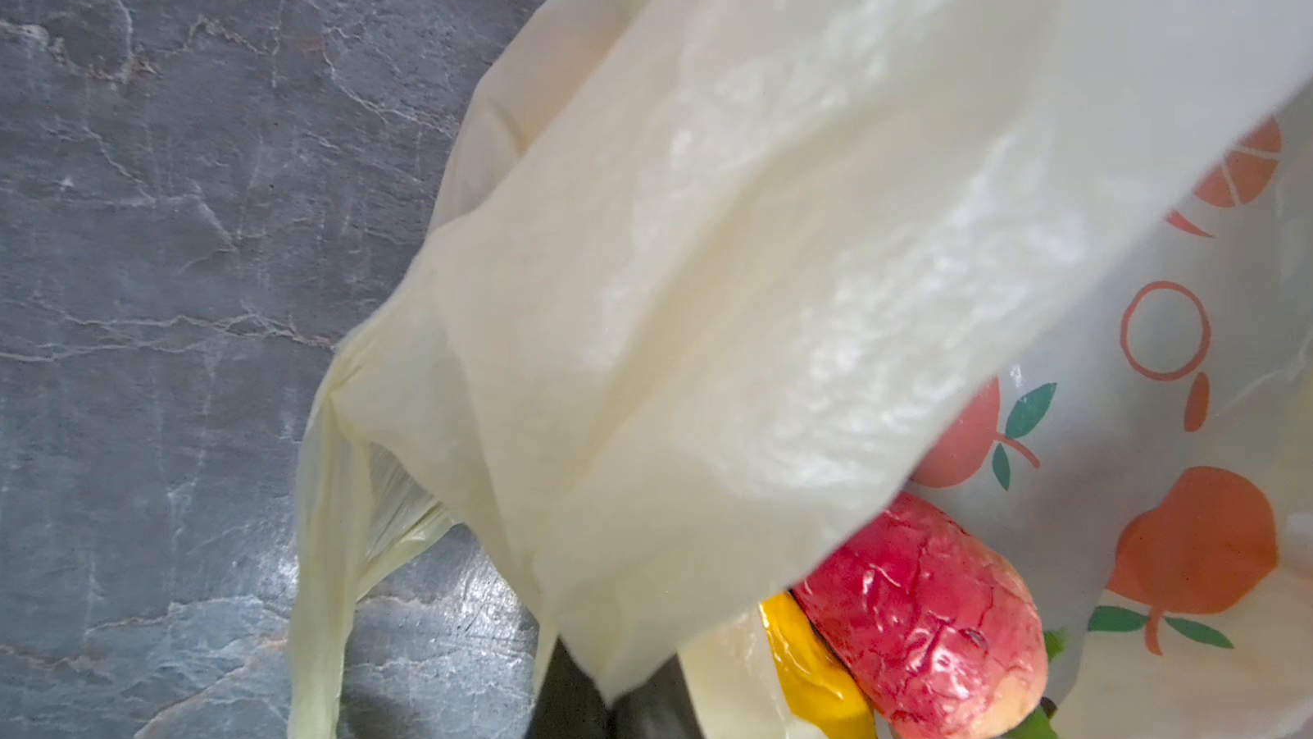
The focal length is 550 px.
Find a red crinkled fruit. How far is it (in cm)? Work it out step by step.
Position in the image: (924, 626)
Endpoints: (860, 688), (1011, 566)
Span in pixels = sqrt((1011 - 860)**2 + (688 - 566)**2) = 194 px
Actual span ~ 4.7 cm
Depth = focal length * actual span / span in pixels = 550 * 4.7 / 194 = 13.3 cm
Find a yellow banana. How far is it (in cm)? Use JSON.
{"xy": [818, 667], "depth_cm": 13.8}
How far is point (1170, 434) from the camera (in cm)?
18.1
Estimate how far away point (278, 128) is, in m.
0.134
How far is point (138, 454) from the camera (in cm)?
12.6
